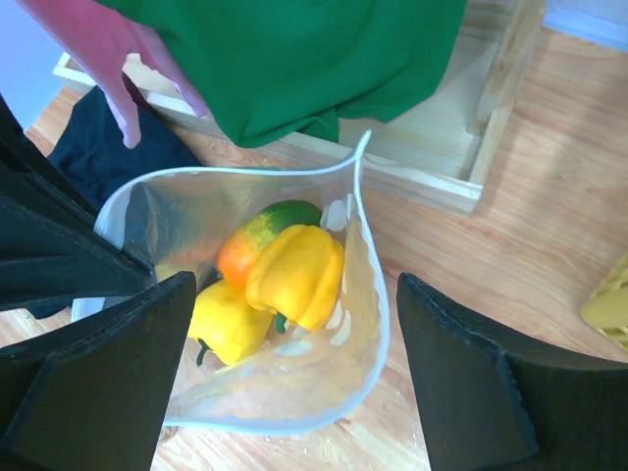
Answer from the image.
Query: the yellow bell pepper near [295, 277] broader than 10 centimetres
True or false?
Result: False
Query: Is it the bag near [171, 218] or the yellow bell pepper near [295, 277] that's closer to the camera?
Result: The bag
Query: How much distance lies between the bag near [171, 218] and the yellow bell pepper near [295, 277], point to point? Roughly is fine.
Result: 12 centimetres
